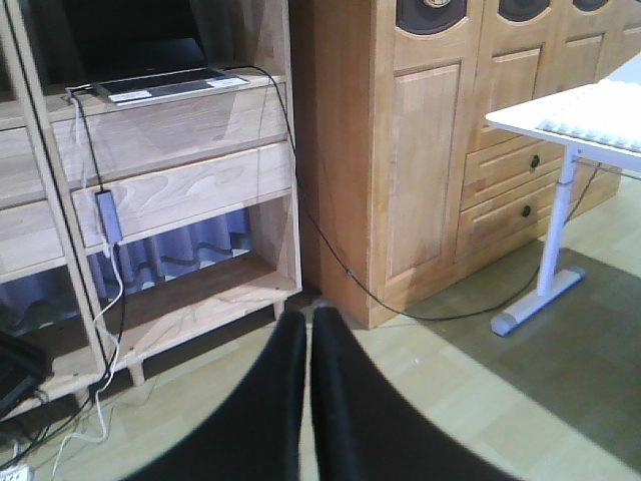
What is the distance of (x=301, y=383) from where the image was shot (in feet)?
0.28

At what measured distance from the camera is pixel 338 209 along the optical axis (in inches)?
58.26

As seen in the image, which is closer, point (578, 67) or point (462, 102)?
point (462, 102)

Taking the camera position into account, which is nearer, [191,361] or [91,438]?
[91,438]

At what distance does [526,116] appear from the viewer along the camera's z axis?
1.25m

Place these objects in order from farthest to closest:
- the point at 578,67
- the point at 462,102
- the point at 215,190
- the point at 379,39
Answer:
the point at 578,67 > the point at 462,102 > the point at 215,190 > the point at 379,39

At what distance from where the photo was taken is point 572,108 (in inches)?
47.11

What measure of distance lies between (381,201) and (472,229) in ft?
1.65

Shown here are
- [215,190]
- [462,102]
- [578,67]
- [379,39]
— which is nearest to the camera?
[379,39]

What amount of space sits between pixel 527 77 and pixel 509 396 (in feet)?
3.17

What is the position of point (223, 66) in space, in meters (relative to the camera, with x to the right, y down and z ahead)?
(-0.224, -0.403, 1.312)

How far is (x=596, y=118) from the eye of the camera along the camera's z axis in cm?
111.6

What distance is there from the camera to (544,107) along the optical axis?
4.213ft

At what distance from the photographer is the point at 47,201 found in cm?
102.5

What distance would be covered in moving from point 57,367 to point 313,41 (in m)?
1.07

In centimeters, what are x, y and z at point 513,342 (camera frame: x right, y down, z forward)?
(60.7, 36.6, 148.1)

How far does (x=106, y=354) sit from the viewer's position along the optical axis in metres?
1.25

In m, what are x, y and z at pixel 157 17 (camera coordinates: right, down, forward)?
(-0.373, -0.499, 1.235)

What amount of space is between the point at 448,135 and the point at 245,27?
2.108ft

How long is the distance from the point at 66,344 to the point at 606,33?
204.7 cm

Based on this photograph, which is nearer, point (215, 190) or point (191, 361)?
point (215, 190)

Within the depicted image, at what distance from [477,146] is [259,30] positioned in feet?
2.44

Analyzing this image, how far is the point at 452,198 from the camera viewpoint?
5.108 feet
